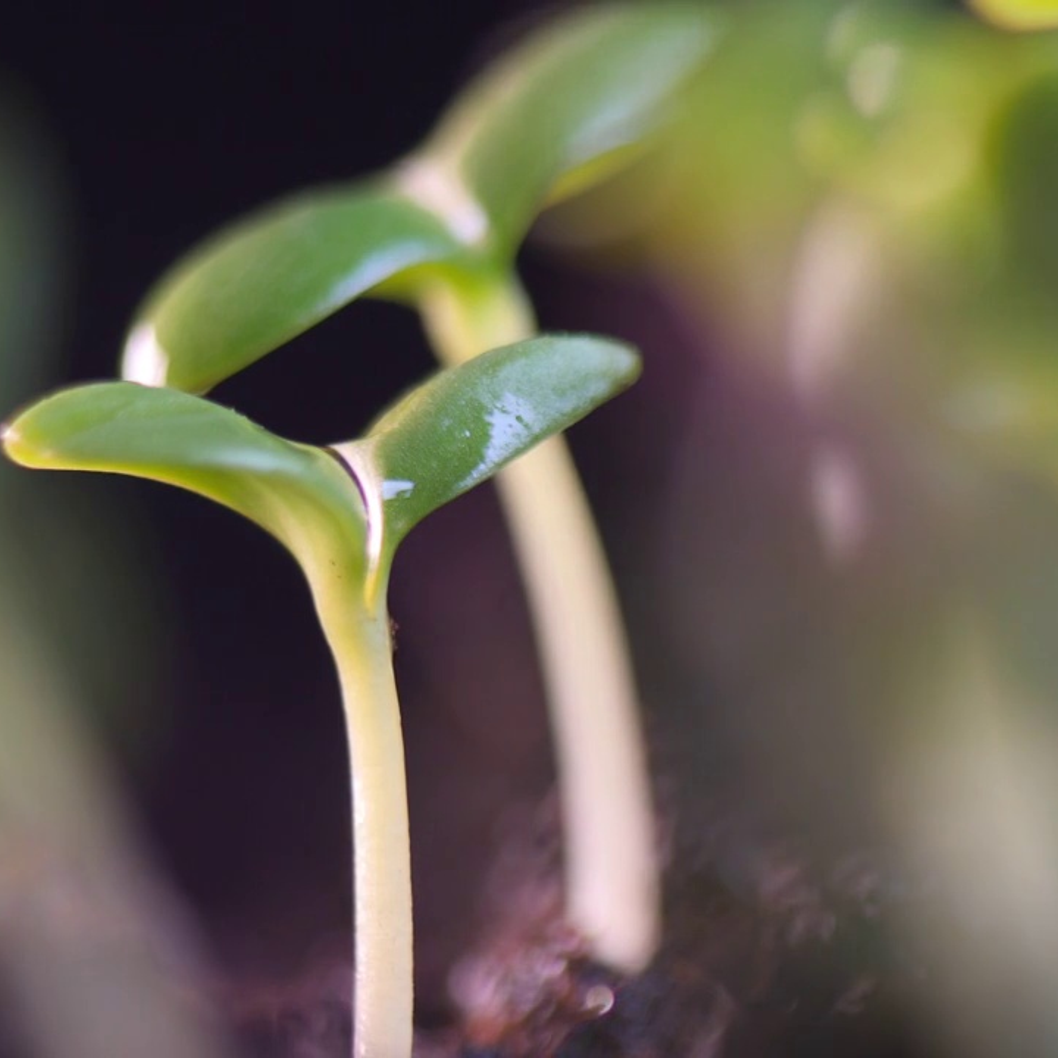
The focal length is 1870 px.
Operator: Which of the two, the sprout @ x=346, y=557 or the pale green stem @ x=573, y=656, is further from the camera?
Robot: the pale green stem
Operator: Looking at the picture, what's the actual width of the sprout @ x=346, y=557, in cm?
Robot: 2.3 cm
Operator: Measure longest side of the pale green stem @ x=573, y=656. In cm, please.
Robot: 3.6 cm
